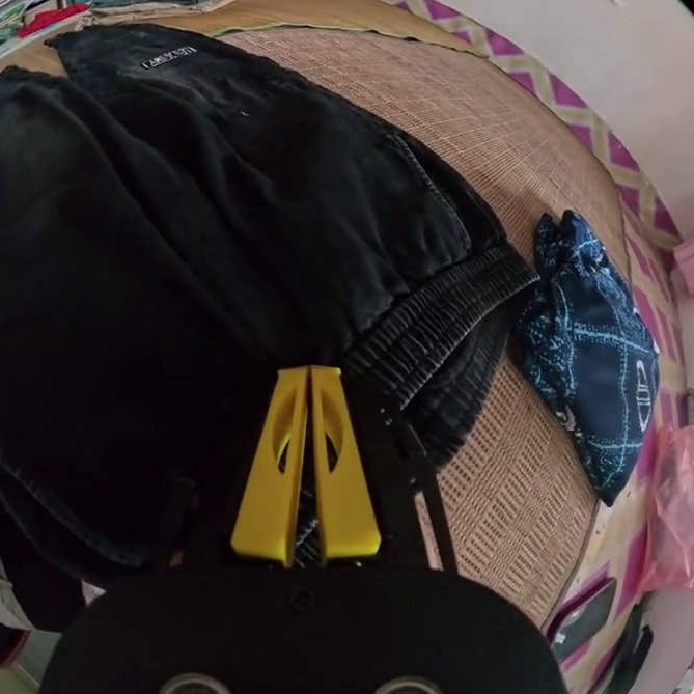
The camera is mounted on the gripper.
### Pick the farther one: the point at (555, 548) or the point at (477, 158).
point at (477, 158)

### I need to know which of the point at (478, 179) and the point at (528, 527) is farther from the camera.
point at (478, 179)

### how far apart the point at (477, 158) and the point at (555, 548)
Give it in centimeters.
65.0

### What distance separates the point at (575, 433) from the camera? Give it in centimeters.
32.9

### Estimate the camera's range to the point at (496, 495). Give it in centimeters.
28.7

### Estimate the true distance between the point at (478, 179) and the point at (496, 495). Give it in centimeters.
47.7

### what is distance of the point at (522, 492) to the camera
Give it in centimeters.
29.8

